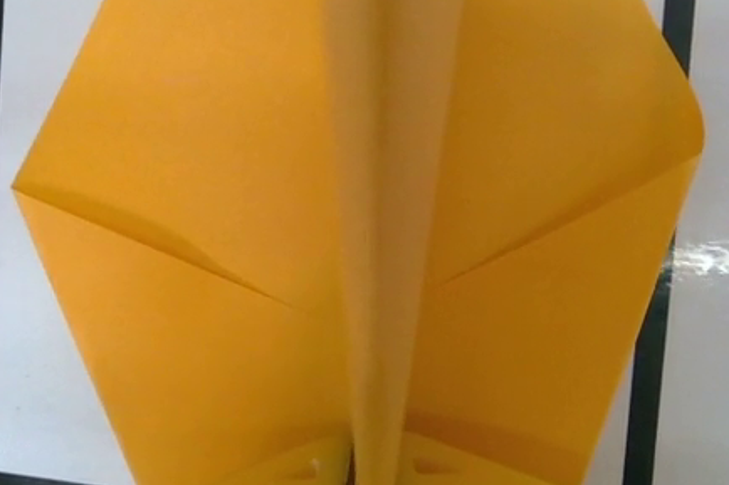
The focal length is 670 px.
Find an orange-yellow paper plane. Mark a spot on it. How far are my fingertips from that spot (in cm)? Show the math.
Where the fingertips would meet: at (366, 468), depth ~ 9.3 cm
Orange-yellow paper plane: at (355, 175), depth ~ 9.3 cm
Forward = object depth - fingertip depth = 9.3 - 9.3 = 0.0 cm
Right of the fingertips ~ -0.2 cm
Down from the fingertips ~ -4.1 cm
Total distance = sqrt(forward**2 + right**2 + down**2) = sqrt(0.0**2 + (-0.2)**2 + (-4.1)**2) = 4.1 cm
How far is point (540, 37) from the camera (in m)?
0.088
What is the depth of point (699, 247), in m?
0.088
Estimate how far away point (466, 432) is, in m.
0.091
